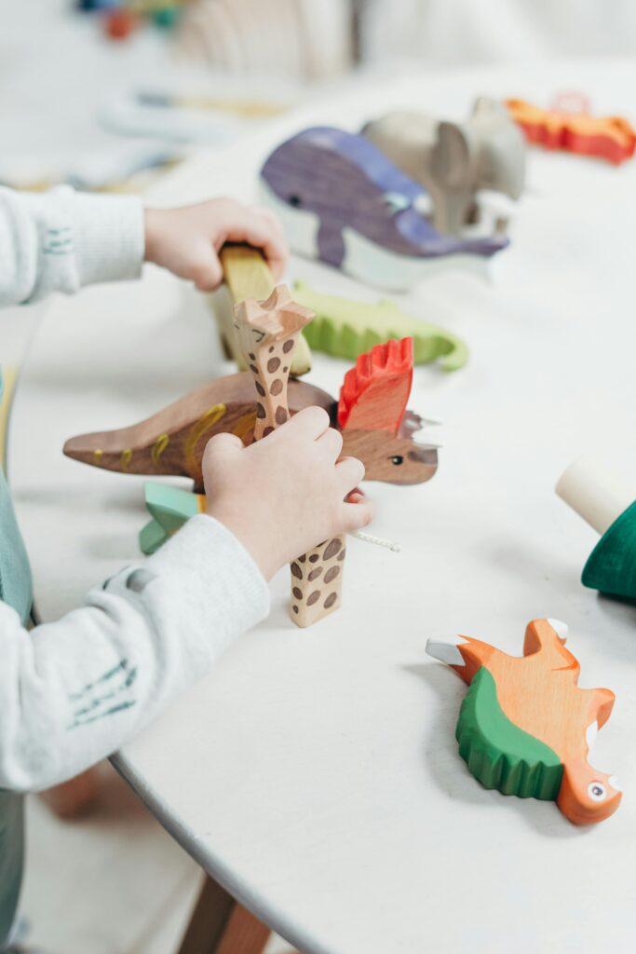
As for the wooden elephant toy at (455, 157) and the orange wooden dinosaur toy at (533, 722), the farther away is the wooden elephant toy.
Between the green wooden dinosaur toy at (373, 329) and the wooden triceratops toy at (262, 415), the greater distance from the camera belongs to the green wooden dinosaur toy.
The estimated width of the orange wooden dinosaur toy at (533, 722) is 0.08 m.
